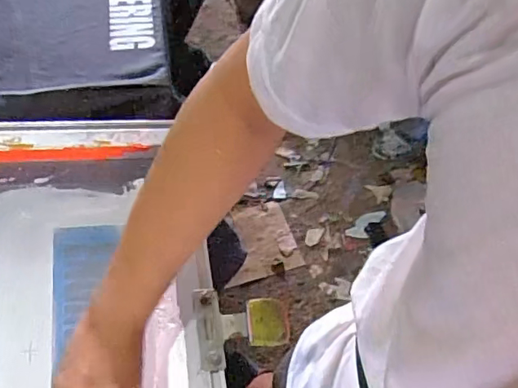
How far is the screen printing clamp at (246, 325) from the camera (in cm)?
51.8
